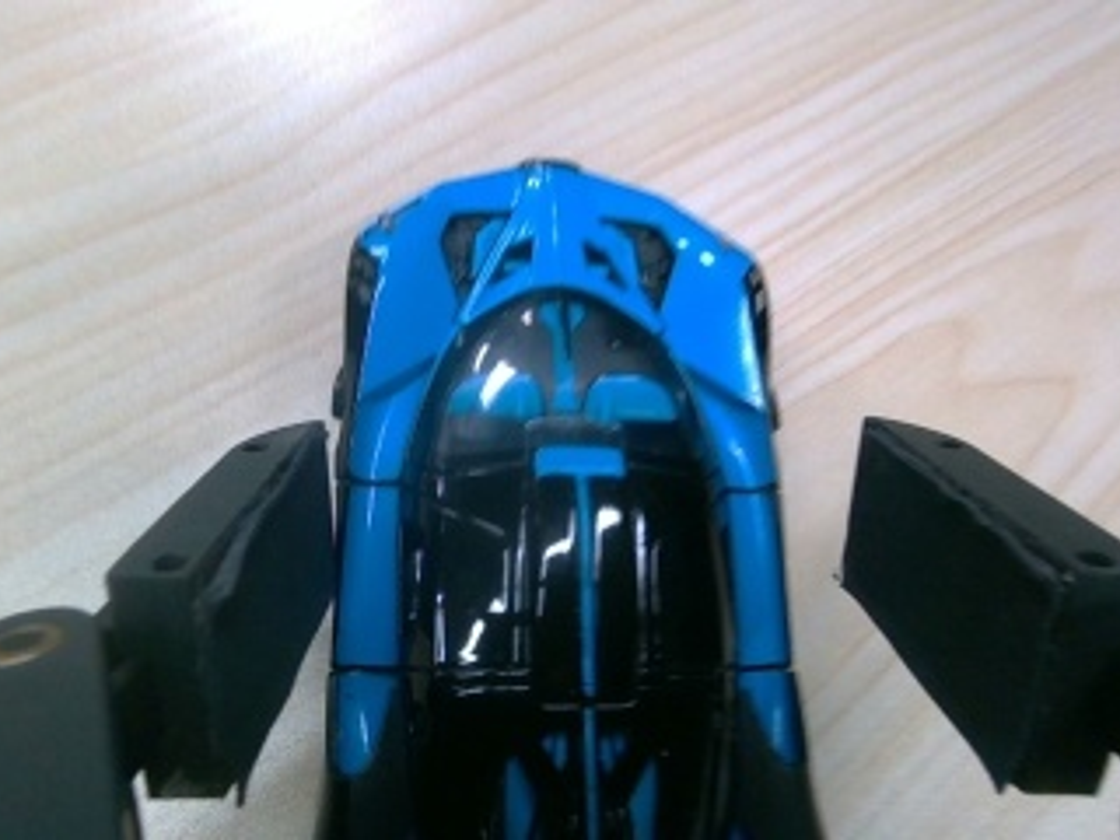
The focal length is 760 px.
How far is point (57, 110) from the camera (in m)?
0.148
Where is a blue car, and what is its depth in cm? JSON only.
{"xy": [561, 691], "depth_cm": 8.0}
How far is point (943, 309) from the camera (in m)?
0.153
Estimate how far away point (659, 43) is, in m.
0.170
